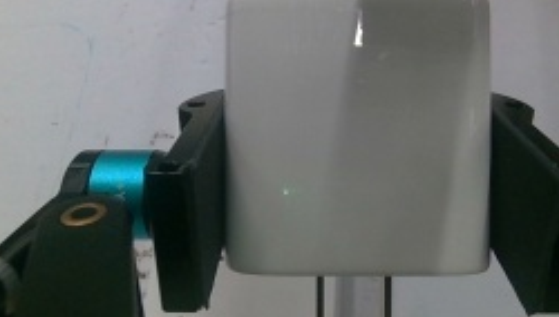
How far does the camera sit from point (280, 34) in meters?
0.074

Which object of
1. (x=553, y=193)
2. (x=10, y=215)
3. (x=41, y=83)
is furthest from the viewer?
(x=41, y=83)

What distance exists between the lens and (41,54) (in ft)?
1.078

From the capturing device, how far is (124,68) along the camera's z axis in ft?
1.024

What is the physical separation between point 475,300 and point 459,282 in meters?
0.010

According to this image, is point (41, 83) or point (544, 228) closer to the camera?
point (544, 228)

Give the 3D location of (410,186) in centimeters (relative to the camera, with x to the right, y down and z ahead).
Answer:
(2.0, 0.4, 7.4)

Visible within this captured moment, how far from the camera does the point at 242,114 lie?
2.98 inches

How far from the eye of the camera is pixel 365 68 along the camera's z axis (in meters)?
0.073

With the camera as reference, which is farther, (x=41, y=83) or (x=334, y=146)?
(x=41, y=83)

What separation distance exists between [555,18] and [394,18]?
248 mm

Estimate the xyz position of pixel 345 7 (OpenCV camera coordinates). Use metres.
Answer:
(0.010, -0.023, 0.073)

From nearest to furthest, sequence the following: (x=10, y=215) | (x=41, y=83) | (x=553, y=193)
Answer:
(x=553, y=193) < (x=10, y=215) < (x=41, y=83)

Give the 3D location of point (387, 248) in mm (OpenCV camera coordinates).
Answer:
(17, 14, 76)

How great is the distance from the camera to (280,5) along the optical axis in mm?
74

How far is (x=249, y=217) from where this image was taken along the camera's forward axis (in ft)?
0.251

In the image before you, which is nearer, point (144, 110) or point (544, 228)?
point (544, 228)

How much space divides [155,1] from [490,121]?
0.295 meters

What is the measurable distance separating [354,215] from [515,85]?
223 millimetres

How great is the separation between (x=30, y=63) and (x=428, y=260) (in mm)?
325

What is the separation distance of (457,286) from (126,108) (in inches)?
8.36

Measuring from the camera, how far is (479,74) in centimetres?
7.3

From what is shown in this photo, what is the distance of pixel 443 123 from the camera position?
7.3 centimetres
